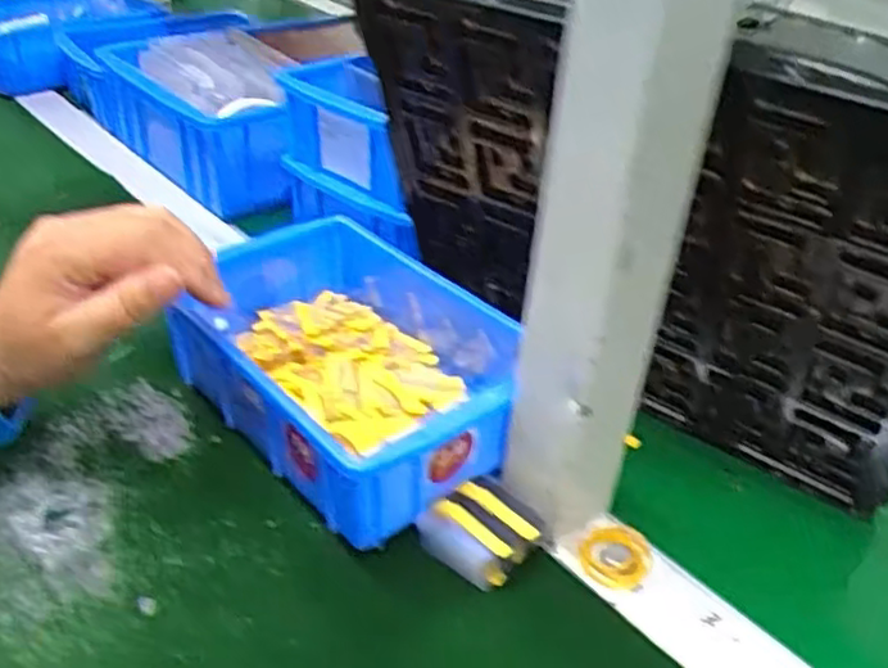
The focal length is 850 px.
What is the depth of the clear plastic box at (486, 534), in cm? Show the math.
Edge pixels: (423, 512), (505, 582)
True span ~ 5.1 cm
Span in the image = sqrt((505 - 423)**2 + (582 - 512)**2) = 108 px
Distance = focal length * true span / span in the image = 850 * 5.1 / 108 = 40.1 cm
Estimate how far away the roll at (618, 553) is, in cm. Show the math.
Edge pixels: (577, 555), (651, 555)
True span ~ 3.5 cm
Span in the image = 651 - 577 = 74 px
Distance = focal length * true span / span in the image = 850 * 3.5 / 74 = 40.2 cm
